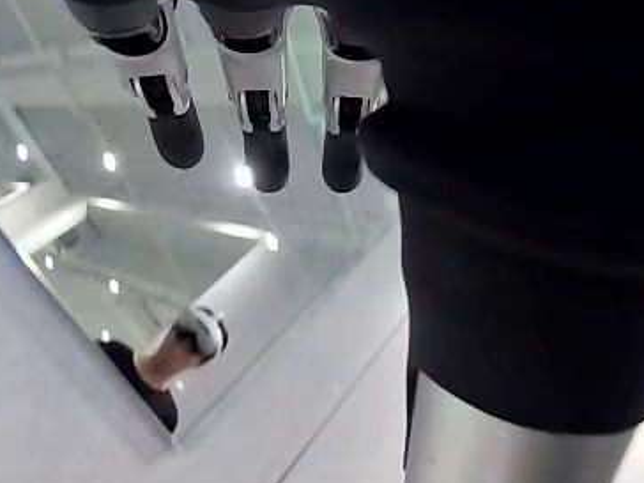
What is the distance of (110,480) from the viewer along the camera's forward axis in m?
0.579

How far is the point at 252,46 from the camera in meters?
0.139

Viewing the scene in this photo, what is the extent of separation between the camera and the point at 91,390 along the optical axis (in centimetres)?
55.3

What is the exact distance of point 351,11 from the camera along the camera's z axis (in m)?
0.066

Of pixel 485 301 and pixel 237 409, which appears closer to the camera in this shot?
pixel 485 301

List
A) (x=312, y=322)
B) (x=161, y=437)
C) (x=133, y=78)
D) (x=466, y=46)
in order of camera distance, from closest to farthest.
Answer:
(x=466, y=46) < (x=133, y=78) < (x=161, y=437) < (x=312, y=322)

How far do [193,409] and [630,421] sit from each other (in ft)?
2.119

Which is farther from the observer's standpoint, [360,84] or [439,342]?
[360,84]

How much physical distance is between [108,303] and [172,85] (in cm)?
45.8

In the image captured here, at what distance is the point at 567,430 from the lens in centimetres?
6.4

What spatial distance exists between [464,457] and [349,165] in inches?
4.38

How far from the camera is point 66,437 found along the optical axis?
0.540m

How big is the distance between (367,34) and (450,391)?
0.156ft

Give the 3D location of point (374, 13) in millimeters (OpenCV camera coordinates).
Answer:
(6, -26, 62)

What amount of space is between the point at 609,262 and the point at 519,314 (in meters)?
0.012

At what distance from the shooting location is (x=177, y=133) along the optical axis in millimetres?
159

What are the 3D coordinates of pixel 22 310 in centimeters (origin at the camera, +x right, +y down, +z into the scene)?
(-26.5, 6.2, 50.0)

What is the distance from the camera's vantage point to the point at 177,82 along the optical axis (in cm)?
14.9

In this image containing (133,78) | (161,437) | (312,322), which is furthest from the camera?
(312,322)

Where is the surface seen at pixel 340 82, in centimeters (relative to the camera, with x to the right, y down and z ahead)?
(0.5, -4.4, 14.9)

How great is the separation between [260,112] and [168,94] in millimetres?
33

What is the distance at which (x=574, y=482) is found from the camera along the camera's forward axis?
70 mm

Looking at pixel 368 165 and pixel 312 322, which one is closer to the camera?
pixel 368 165
